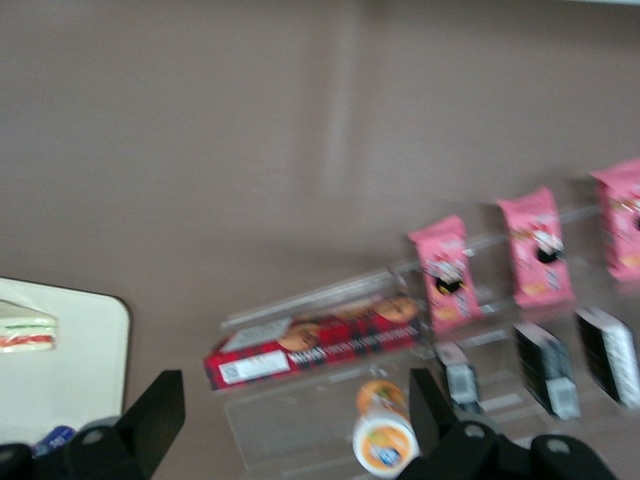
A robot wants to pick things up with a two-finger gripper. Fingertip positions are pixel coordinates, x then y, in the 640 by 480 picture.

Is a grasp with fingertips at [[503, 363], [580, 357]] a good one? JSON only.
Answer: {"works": true}

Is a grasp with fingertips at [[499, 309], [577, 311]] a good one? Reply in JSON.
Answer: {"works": false, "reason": "misses"}

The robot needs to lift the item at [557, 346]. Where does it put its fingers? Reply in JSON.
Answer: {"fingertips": [[514, 373], [571, 356]]}

